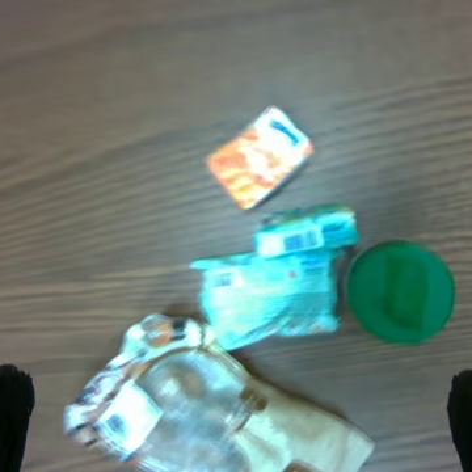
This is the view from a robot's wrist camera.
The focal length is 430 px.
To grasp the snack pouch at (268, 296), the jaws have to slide right.
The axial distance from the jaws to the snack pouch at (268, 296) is twenty-two centimetres.
